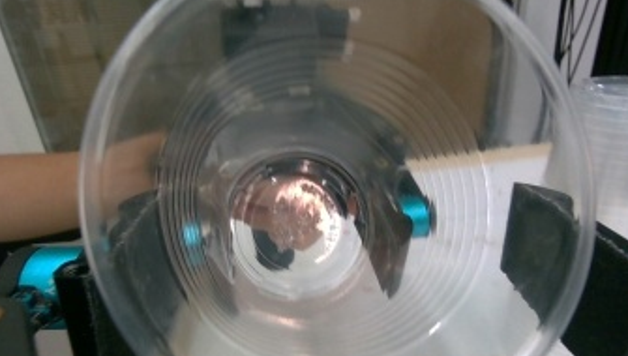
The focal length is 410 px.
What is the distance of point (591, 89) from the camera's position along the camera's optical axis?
207 millimetres

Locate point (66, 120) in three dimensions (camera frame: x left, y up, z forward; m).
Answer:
(1.164, 0.269, 1.872)

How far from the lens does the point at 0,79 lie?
1.736 meters

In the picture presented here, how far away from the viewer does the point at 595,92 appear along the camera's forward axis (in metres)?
0.203

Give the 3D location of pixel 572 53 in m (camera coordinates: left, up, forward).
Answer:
(-0.927, 0.447, 1.500)

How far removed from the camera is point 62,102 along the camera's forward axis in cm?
183.8

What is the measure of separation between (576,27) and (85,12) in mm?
1942

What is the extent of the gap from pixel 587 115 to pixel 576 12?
164.2cm

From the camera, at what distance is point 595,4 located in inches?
59.46

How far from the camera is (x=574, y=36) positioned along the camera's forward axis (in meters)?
1.495

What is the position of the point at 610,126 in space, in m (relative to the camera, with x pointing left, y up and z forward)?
(-0.138, 0.024, 0.194)

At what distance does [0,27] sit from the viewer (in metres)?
1.664

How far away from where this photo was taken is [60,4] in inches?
66.51

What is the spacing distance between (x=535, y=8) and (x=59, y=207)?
1.974 meters

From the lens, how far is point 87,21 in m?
1.739
